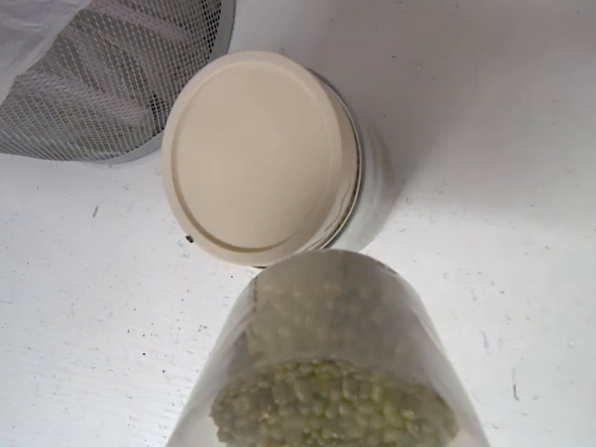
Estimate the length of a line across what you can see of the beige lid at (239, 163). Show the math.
Actual span ~ 8.1 cm
Edges: (166, 194), (348, 118)
Span in pixels = sqrt((348 - 166)**2 + (194 - 118)**2) = 197 px
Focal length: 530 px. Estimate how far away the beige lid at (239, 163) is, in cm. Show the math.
Distance = focal length * actual span / span in pixels = 530 * 8.1 / 197 = 21.8 cm
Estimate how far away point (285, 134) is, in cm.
20.9
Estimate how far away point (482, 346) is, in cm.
30.5
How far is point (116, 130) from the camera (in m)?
0.304
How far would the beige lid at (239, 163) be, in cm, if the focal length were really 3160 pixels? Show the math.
Distance = focal length * actual span / span in pixels = 3160 * 8.1 / 197 = 129.9 cm
